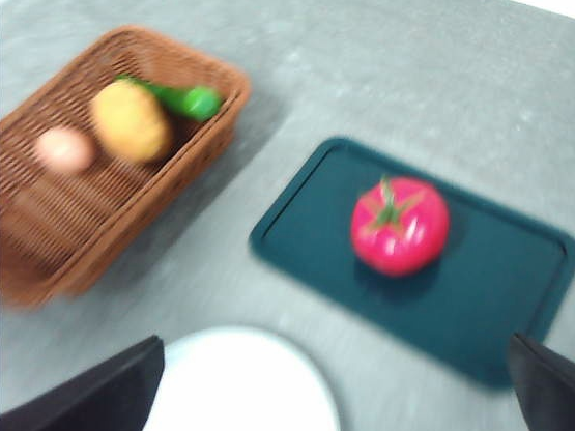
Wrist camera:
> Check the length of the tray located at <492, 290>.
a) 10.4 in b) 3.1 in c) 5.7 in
a
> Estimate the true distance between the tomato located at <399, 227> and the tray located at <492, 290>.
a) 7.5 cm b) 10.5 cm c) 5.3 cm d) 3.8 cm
b
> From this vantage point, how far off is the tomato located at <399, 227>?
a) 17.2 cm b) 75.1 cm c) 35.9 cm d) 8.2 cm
c
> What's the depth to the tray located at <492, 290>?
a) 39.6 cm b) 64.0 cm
a
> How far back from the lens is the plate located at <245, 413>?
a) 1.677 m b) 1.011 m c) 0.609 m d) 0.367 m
d
